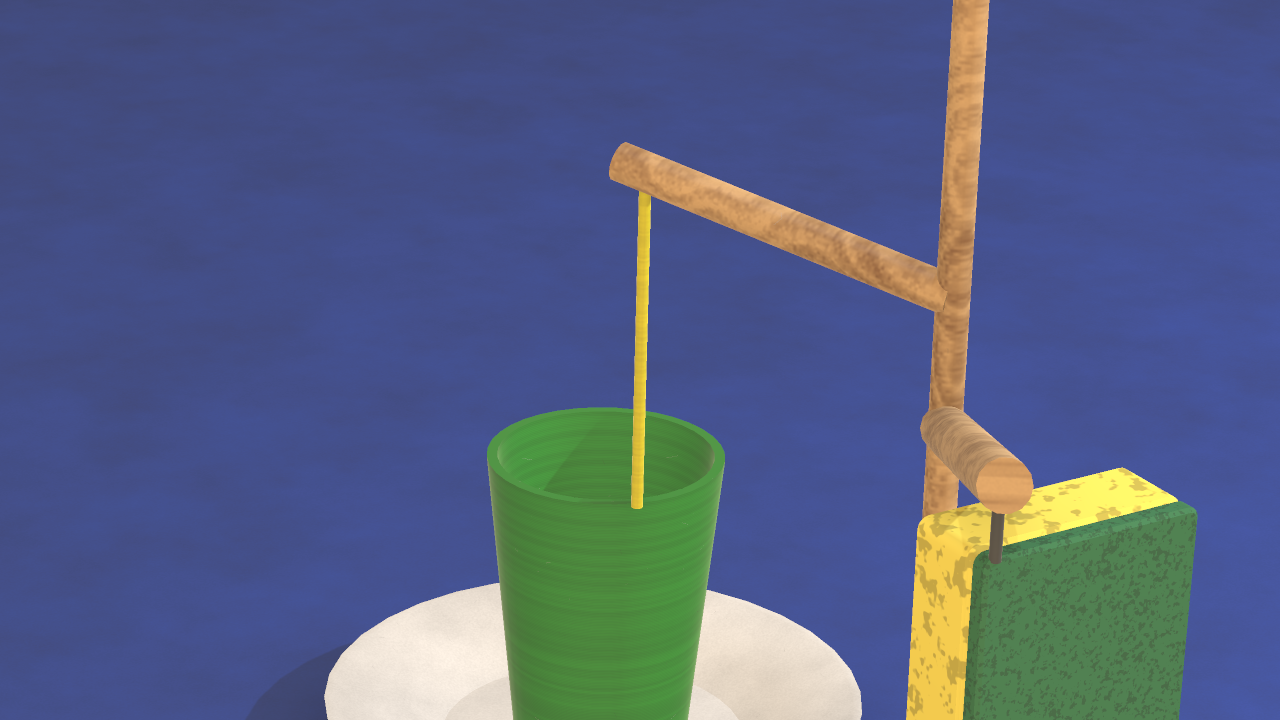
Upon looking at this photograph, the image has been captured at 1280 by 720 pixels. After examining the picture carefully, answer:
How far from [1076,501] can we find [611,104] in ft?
3.587

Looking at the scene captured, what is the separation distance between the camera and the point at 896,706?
1.290 m

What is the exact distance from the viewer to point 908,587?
1.381 m

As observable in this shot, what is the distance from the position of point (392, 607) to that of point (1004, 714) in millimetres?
551

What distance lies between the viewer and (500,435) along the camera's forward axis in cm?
103.0

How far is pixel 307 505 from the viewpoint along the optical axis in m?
1.438

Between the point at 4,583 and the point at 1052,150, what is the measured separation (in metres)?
0.707

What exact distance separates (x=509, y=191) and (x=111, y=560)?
455 millimetres

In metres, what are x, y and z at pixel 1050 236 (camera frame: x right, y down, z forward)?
(0.201, -0.061, 1.746)

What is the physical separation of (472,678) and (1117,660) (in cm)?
47.7

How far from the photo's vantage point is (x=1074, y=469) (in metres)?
1.488

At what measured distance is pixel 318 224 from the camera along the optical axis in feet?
5.701

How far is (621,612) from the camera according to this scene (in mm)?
1005

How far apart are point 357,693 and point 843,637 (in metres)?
0.197

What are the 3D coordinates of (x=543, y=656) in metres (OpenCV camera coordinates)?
(-0.028, 0.085, 1.017)

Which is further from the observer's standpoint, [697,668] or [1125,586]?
[697,668]

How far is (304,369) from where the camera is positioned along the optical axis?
156.8cm

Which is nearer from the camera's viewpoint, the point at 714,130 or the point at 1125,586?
the point at 1125,586

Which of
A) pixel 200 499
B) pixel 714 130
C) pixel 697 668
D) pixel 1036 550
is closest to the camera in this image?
pixel 1036 550

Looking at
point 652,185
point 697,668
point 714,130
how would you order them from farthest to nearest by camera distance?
point 714,130, point 697,668, point 652,185

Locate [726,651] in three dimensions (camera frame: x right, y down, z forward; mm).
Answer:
(32, 107, 1302)

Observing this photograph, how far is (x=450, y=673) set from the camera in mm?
1288

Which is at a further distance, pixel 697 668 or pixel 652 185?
pixel 697 668
